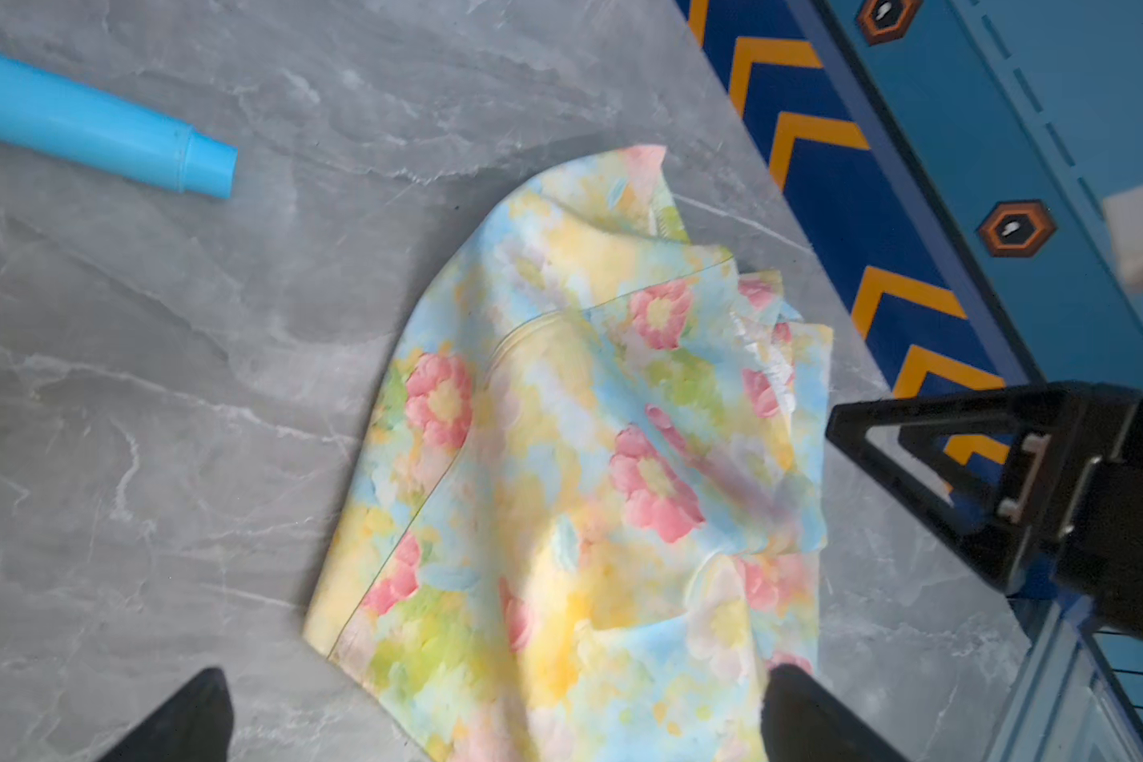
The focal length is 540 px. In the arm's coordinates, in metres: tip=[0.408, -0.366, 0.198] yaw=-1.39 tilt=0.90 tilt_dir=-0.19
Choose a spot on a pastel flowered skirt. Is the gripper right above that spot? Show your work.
Pastel flowered skirt: pixel (565, 597)
Where the gripper would land: (336, 641)
Gap right in the image ≈ 0.087 m
Gap up in the image ≈ 0.017 m
Image right, in the arm's axes = (cos(yaw), sin(yaw)) = (cos(-1.39), sin(-1.39)) = (0.180, -0.984)
Image up, in the arm's axes = (-sin(yaw), cos(yaw)) = (0.984, 0.180)
Move = gap right · image right + gap up · image up = 0.087 · (0.180, -0.984) + 0.017 · (0.984, 0.180) = (0.032, -0.083) m
Target = tip + move = (0.408, -0.366) + (0.032, -0.083) = (0.440, -0.449) m
Length of the move = √(0.032² + (-0.083)²) = 0.089 m
Lined up (within 0.02 m)? 0.089 ≥ 0.02, so no
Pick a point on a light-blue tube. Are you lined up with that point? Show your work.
Light-blue tube: pixel (15, 100)
Where the gripper would land: (336, 641)
Gap right in the image ≈ -0.152 m
Gap up in the image ≈ 0.198 m
Image right, in the arm's axes = (cos(yaw), sin(yaw)) = (cos(-1.39), sin(-1.39)) = (0.180, -0.984)
Image up, in the arm's axes = (-sin(yaw), cos(yaw)) = (0.984, 0.180)
Move = gap right · image right + gap up · image up = -0.152 · (0.180, -0.984) + 0.198 · (0.984, 0.180) = (0.167, 0.185) m
Target = tip + move = (0.408, -0.366) + (0.167, 0.185) = (0.575, -0.181) m
Length of the move = √(0.167² + 0.185²) = 0.249 m
Lined up (within 0.02 m)? 0.249 ≥ 0.02, so no
